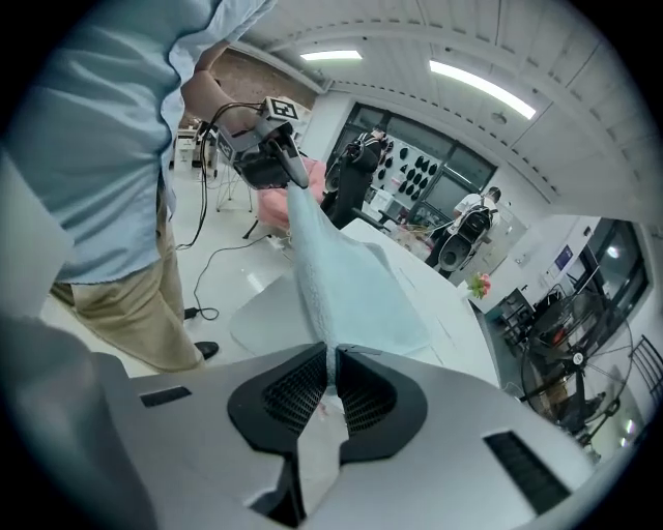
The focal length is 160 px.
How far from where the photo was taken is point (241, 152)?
20.6 cm

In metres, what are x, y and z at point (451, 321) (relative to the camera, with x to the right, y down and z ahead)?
(0.376, 0.170, 0.412)

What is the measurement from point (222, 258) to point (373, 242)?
120.6cm

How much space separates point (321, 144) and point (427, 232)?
131.57 inches

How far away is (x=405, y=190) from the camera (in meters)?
3.03

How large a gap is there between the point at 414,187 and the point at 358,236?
10.799 feet

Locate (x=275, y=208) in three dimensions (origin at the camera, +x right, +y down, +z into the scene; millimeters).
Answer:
(-490, -505, 1246)

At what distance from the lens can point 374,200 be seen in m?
2.89

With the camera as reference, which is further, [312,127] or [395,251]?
[312,127]

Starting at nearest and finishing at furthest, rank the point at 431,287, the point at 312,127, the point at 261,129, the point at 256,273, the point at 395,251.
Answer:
the point at 261,129 → the point at 431,287 → the point at 395,251 → the point at 256,273 → the point at 312,127

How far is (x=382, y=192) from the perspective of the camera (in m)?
2.76

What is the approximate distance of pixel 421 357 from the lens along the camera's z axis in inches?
10.02

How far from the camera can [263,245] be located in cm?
144.8

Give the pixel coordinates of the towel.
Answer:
(342, 273)

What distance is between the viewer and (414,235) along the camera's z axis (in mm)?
2771

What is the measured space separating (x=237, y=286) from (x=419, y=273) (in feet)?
3.74

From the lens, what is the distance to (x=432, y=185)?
2.68 m
